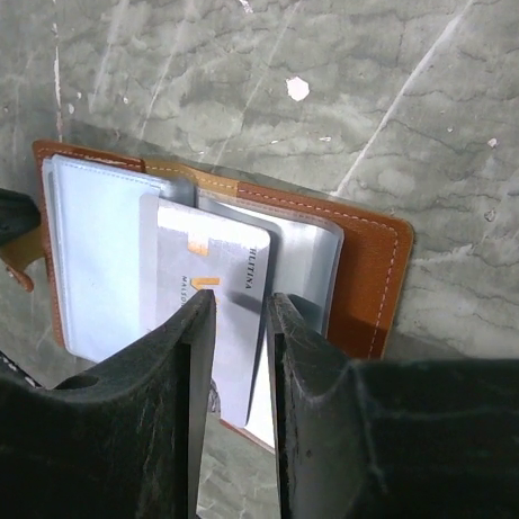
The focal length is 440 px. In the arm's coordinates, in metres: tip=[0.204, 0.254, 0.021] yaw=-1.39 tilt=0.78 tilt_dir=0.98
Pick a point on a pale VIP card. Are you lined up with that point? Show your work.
Pale VIP card: pixel (206, 249)
Spot straight below the gripper: (252, 293)
Error right in the picture ≈ -0.018 m
Error up in the picture ≈ 0.012 m
Picture right, in the arm's axes = (cos(yaw), sin(yaw)) = (cos(-1.39), sin(-1.39)) = (0.180, -0.984)
Picture up, in the arm's axes = (-sin(yaw), cos(yaw)) = (0.984, 0.180)
Move = error right · picture right + error up · picture up = -0.018 · (0.180, -0.984) + 0.012 · (0.984, 0.180) = (0.009, 0.020) m
Goal = tip + move = (0.204, 0.254) + (0.009, 0.020) = (0.213, 0.274) m
Length of the move = √(0.009² + 0.020²) = 0.022 m
Lined up (within 0.02 m)? 0.022 ≥ 0.02, so no
